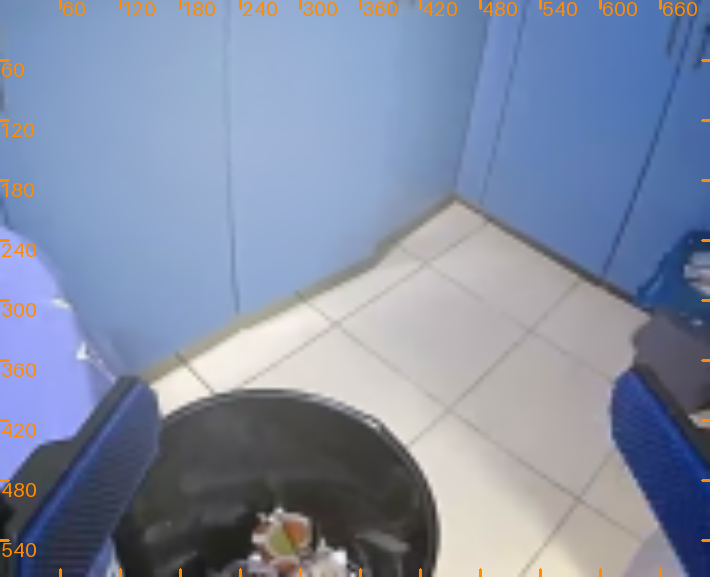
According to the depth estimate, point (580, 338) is 48.5 in from the camera.
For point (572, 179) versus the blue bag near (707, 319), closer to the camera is the blue bag near (707, 319).
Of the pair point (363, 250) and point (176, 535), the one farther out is point (363, 250).
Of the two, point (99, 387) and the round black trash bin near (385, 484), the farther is the round black trash bin near (385, 484).
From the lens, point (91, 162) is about 28.4 in away.
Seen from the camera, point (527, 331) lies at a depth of 48.9 in.
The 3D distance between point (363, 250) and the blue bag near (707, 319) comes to 28.4 in.
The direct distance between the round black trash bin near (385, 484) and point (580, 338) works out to 36.4 in.
